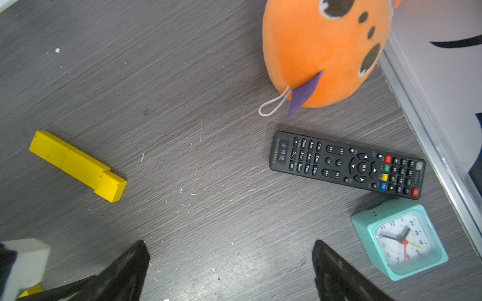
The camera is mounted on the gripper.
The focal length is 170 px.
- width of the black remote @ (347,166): 1.7 in.
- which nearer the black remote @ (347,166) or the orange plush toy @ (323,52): The orange plush toy.
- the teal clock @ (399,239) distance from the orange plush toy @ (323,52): 7.7 in.
